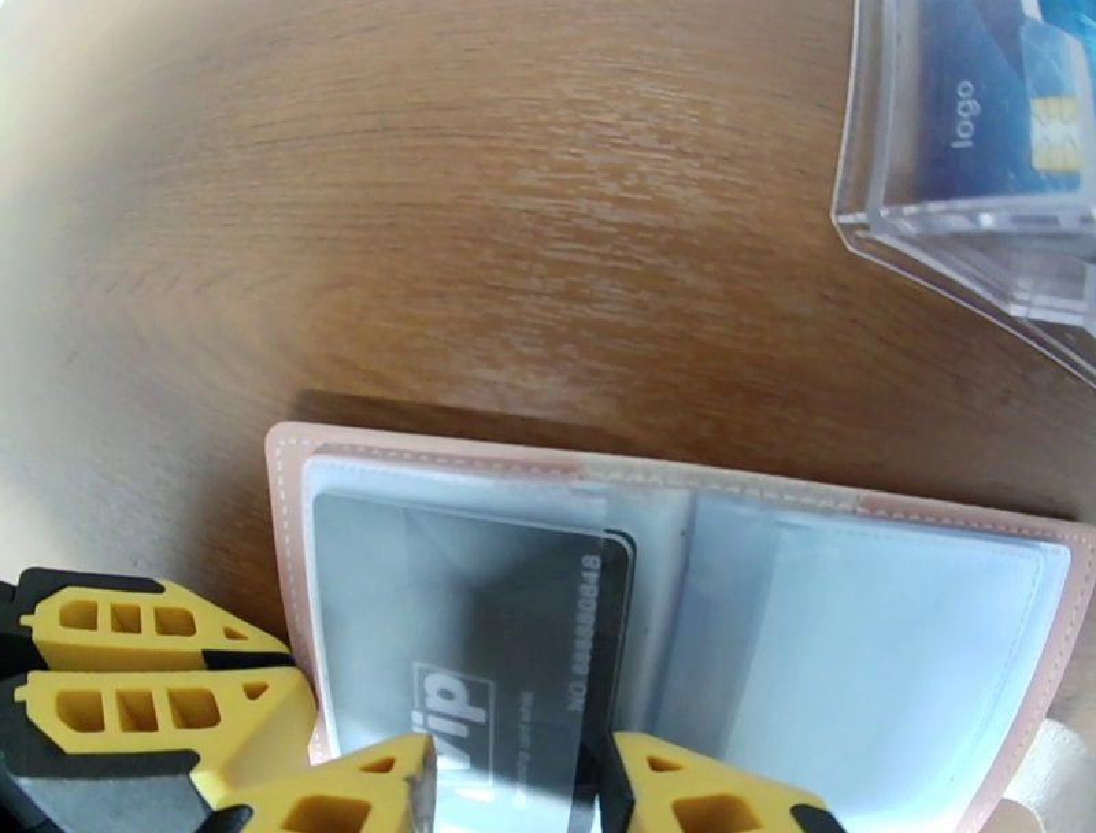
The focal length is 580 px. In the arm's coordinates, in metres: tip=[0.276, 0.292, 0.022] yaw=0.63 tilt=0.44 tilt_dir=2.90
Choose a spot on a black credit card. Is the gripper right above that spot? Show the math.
Black credit card: pixel (473, 632)
Going straight down, the gripper lands at: (557, 727)
Error right in the image ≈ -0.015 m
Error up in the image ≈ 0.018 m
Image right, in the arm's axes = (cos(yaw), sin(yaw)) = (cos(0.63), sin(0.63)) = (0.808, 0.589)
Image up, in the arm's axes = (-sin(yaw), cos(yaw)) = (-0.589, 0.808)
Move = error right · image right + error up · image up = -0.015 · (0.808, 0.589) + 0.018 · (-0.589, 0.808) = (-0.023, 0.006) m
Target = tip + move = (0.276, 0.292) + (-0.023, 0.006) = (0.253, 0.298) m
Distance to move = √((-0.023)² + 0.006²) = 0.024 m
Lined up (within 0.02 m)? 0.024 ≥ 0.02, so no
